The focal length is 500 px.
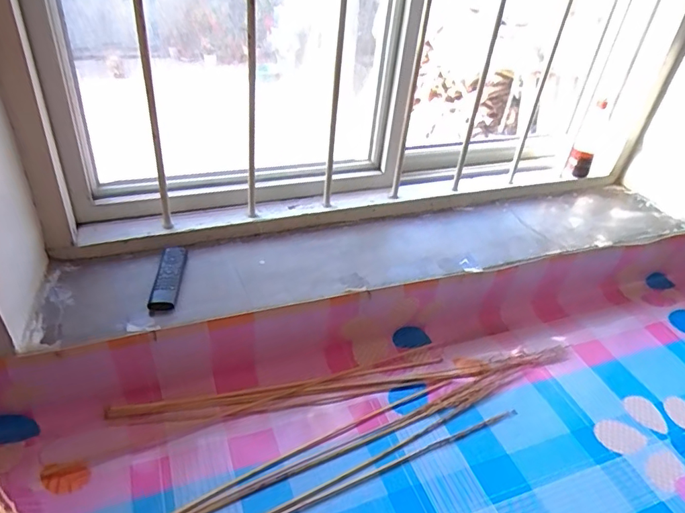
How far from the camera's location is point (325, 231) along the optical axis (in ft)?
3.45

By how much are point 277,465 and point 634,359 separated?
739 mm

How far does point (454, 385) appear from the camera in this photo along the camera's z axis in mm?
925

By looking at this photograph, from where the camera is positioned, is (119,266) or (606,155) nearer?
(119,266)

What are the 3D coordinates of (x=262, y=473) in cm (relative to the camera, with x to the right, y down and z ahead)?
(-12.4, 33.4, 76.4)

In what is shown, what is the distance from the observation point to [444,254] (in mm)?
994

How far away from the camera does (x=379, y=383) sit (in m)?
0.92

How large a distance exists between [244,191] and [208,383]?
15.65 inches

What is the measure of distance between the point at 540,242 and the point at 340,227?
43.4cm

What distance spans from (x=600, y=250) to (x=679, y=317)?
0.23m

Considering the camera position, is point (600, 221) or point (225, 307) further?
point (600, 221)

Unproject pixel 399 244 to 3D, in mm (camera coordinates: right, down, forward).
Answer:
(117, -25, 1010)

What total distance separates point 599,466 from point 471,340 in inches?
12.57

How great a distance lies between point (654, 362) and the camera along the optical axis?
1001 millimetres

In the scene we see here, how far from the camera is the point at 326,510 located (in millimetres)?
734

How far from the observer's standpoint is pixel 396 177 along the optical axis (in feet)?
3.56

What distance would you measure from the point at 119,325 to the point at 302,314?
298 mm

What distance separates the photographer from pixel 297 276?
951 millimetres

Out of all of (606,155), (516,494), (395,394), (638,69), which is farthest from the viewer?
(606,155)

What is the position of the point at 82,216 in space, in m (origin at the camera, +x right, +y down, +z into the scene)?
(-0.527, -0.081, 1.004)

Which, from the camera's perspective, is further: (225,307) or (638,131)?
(638,131)

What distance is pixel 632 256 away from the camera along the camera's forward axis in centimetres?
111.4

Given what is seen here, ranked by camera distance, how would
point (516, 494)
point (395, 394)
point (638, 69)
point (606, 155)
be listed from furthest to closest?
point (606, 155) → point (638, 69) → point (395, 394) → point (516, 494)
